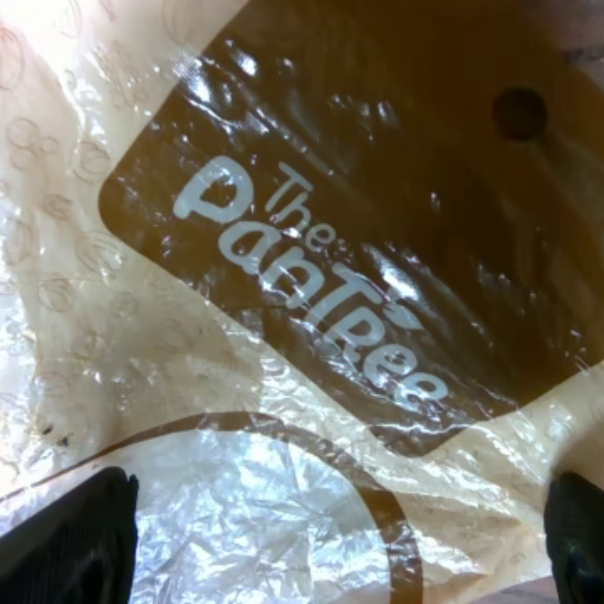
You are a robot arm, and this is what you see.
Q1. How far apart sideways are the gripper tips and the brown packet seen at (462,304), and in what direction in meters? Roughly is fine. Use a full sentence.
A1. With respect to the gripper tips, the lateral displacement of the brown packet seen at (462,304) is 0.02 m right.

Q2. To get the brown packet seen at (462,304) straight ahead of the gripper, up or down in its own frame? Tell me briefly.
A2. Go up.

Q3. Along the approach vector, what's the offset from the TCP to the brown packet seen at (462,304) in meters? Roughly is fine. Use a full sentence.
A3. Projected onto the approach axis, the distance from the fingertips to the brown packet seen at (462,304) comes to 0.01 m.

